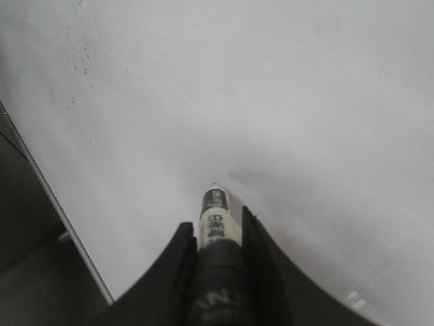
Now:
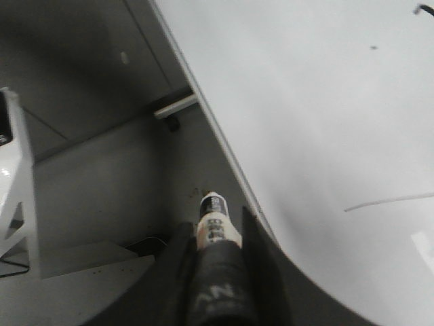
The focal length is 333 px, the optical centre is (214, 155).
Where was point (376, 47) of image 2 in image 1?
hidden
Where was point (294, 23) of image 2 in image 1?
[142, 176]
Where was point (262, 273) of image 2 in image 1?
on the gripper
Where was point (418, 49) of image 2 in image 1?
hidden
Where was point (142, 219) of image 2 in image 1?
out of view
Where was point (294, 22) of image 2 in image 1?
[141, 174]
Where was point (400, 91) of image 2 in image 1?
hidden
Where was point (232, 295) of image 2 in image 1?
on the gripper
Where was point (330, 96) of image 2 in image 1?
hidden
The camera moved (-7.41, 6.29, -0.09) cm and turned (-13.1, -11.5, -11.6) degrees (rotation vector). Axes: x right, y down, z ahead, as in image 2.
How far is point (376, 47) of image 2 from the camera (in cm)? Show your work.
Match in image 1: hidden, so can't triangulate
Estimated depth ≈ 25.3 cm
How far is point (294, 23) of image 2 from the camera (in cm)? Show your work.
Match in image 1: (142, 176)
Lens distortion: small
With the camera's turn undone = (142, 176) rotated by (13.1, 11.5, 11.6) degrees = (214, 92)
Shift in x = 214 - 294 = -80 px
Pixels from centre = 214 - 214 = 0 px
Depth = (focal length · move right - pixels from centre · move ahead) / shift = (333 · (-7.41) - 0 · (-0.09)) / (-80) = (-2467.53 - 0) / (-80) = -2467.53 / (-80) = 30.8 cm
